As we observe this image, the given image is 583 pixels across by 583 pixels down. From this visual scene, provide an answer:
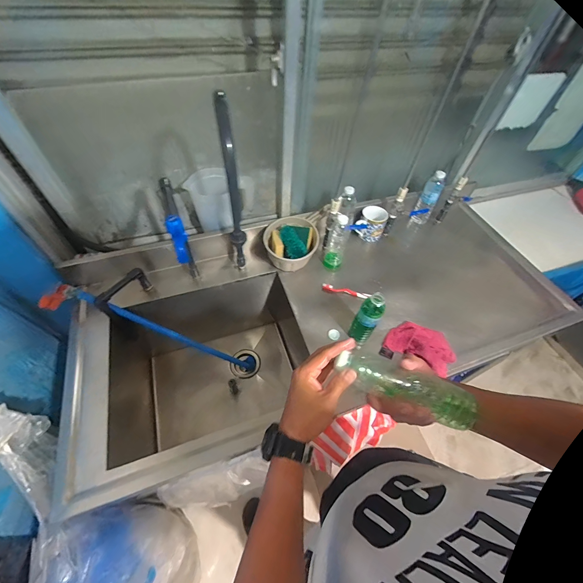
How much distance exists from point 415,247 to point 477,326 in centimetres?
36.0

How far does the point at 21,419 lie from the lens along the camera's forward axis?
65.8 centimetres

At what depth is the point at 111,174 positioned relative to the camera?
805 millimetres

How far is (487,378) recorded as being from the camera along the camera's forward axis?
1599 mm

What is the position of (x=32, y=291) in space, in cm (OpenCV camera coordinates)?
(-75.7, -0.1, 84.8)

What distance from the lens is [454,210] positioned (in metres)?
1.106

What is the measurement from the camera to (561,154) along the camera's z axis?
131.1 centimetres

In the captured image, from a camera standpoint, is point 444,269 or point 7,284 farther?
point 444,269

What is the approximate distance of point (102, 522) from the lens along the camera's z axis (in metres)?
0.718

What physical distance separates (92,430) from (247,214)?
774 mm

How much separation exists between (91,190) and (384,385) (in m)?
0.917

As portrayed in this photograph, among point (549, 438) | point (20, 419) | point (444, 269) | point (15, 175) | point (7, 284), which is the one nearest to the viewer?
point (549, 438)

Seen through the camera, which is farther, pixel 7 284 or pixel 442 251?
pixel 442 251

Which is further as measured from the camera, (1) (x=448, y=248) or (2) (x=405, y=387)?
(1) (x=448, y=248)

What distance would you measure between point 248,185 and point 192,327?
55.5 cm

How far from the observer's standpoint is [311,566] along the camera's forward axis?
49.2 centimetres

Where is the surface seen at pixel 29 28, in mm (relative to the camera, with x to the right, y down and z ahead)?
(-601, -604, 653)

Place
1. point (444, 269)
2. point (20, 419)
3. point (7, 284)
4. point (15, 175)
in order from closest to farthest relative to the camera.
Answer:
1. point (20, 419)
2. point (15, 175)
3. point (7, 284)
4. point (444, 269)

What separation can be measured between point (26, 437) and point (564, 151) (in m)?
2.198

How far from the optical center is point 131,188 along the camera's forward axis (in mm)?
854

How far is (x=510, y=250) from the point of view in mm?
1047

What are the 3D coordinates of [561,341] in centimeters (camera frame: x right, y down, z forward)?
(157.6, 28.7, 168.1)

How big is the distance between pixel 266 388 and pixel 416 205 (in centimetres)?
89.6
